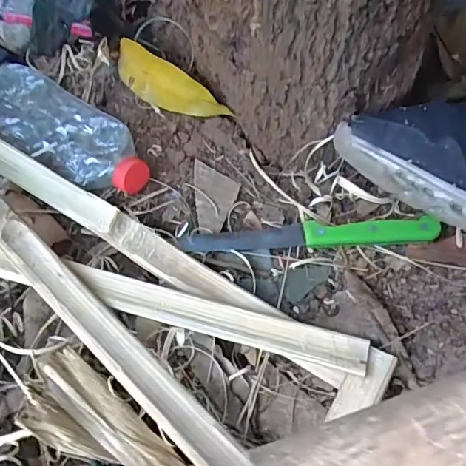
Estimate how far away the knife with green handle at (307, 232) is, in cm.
42.4
